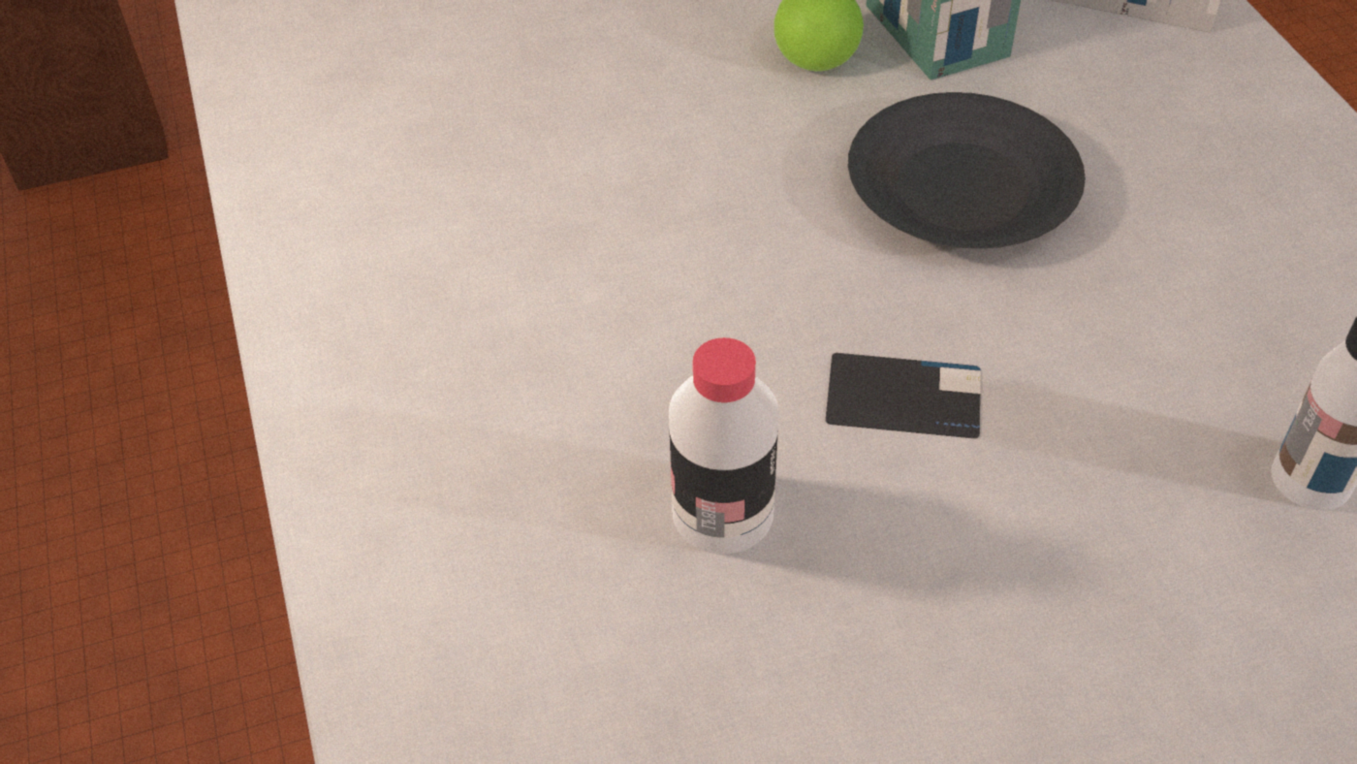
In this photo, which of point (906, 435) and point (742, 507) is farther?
point (906, 435)

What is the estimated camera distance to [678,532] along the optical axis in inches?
31.22

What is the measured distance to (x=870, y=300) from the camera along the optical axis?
2.957 feet

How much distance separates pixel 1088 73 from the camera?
1.039 meters

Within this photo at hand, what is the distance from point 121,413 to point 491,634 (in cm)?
135.9

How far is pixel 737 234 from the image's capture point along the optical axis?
94.1 centimetres

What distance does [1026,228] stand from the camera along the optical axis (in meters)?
0.919

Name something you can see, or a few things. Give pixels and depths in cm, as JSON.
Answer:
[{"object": "card", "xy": [904, 396], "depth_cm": 85.1}, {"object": "bottle", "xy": [723, 450], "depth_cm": 71.8}]

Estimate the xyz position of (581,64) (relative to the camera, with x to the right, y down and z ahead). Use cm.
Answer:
(-6.9, -22.4, 105.6)

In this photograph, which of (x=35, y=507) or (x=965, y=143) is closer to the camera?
(x=965, y=143)

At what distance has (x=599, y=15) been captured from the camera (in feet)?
3.584

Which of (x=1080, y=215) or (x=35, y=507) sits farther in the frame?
(x=35, y=507)

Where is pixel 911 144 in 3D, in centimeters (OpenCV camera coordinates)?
(15.3, -15.6, 98.3)

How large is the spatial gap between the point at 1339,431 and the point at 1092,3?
1.477ft

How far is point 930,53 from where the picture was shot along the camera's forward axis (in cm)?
102.3

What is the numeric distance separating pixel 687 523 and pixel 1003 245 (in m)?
0.277

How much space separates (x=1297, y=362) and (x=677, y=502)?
377mm

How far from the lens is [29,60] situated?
2.088 meters
